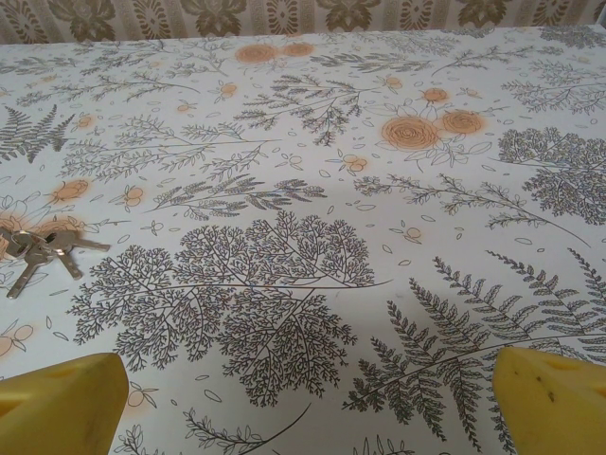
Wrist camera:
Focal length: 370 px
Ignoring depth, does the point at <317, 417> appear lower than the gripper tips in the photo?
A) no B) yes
B
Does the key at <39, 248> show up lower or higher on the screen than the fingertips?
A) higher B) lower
A
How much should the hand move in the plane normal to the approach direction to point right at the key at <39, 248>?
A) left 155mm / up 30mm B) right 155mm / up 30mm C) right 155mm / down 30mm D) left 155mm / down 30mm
D
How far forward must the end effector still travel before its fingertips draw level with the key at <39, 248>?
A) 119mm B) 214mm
A
